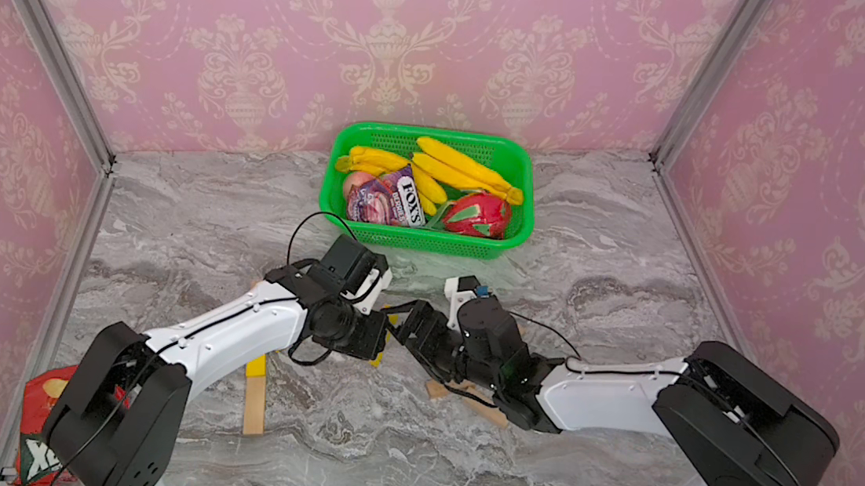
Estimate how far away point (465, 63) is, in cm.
107.8
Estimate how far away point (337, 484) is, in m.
0.83
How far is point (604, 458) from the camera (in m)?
0.85
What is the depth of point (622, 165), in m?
1.22
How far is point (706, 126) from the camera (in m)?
1.13
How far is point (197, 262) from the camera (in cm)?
106.4
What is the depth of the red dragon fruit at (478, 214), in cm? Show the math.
Actual span ≈ 11.5 cm
Edges: (446, 207), (511, 220)
Span in pixels = √((511 - 446)² + (220 - 207)²) = 66 px
Focal length ≈ 580 px
Distance = focal length · actual span / span in pixels = 580 · 11.5 / 66 = 101.1 cm
